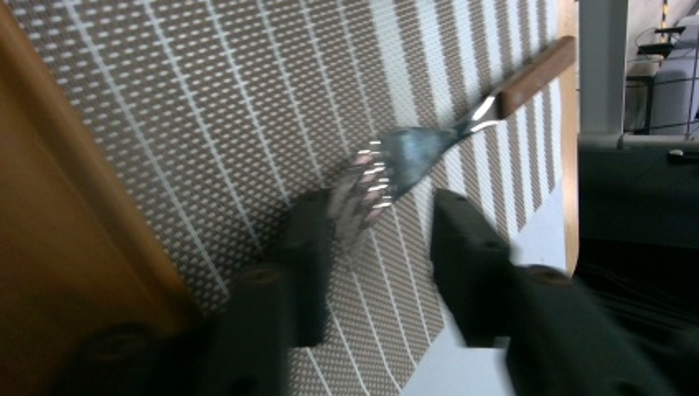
| the fork near [396, 155] distance from lens | 12.2 cm. |
| distance camera to pixel [556, 149] | 22.9 cm. |
| camera range to pixel [544, 109] | 20.7 cm. |
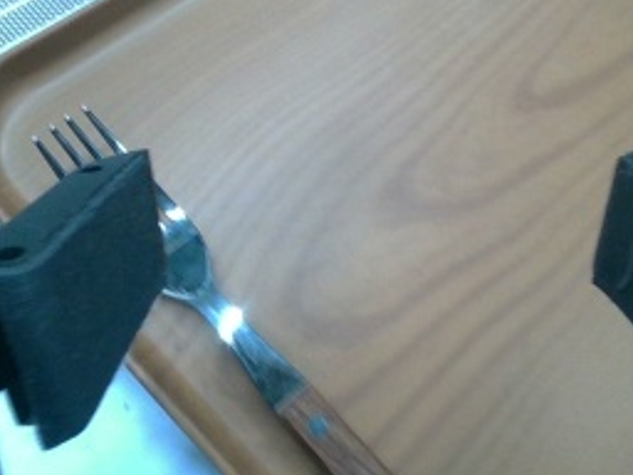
| the fork near [228, 317] distance from lens | 16.3 cm. |
| distance camera to the wooden tray near [463, 95] | 20.0 cm. |
| camera range to pixel [300, 444] | 15.7 cm. |
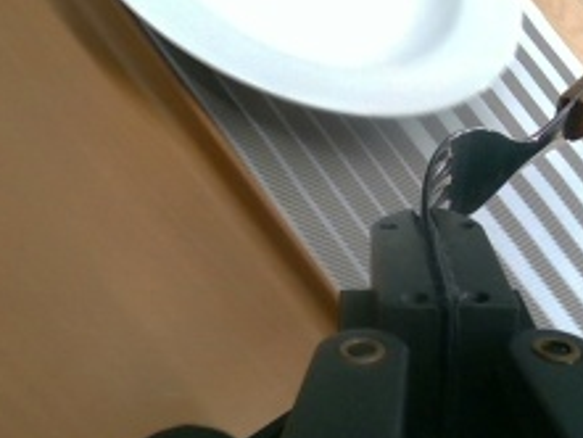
| pixel [542, 69] distance from lens | 29.8 cm. |
| distance camera to pixel [452, 423] | 8.1 cm. |
| camera range to pixel [106, 188] | 19.8 cm. |
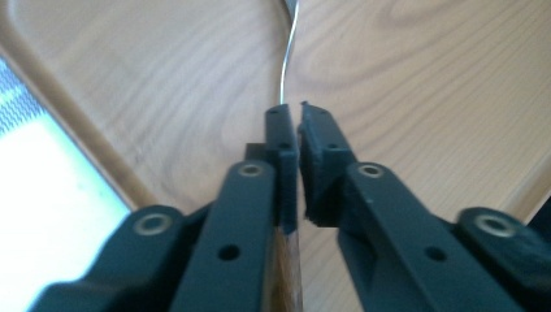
| pixel [434, 14] distance from lens | 17.4 cm. |
| distance camera to pixel [94, 134] | 12.2 cm. |
| camera range to pixel [425, 38] | 17.0 cm. |
